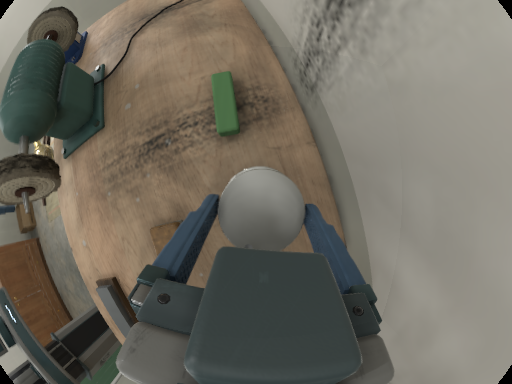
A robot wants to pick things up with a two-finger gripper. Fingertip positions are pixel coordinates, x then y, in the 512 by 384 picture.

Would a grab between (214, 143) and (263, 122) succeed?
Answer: No

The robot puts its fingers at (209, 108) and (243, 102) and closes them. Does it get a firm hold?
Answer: Yes

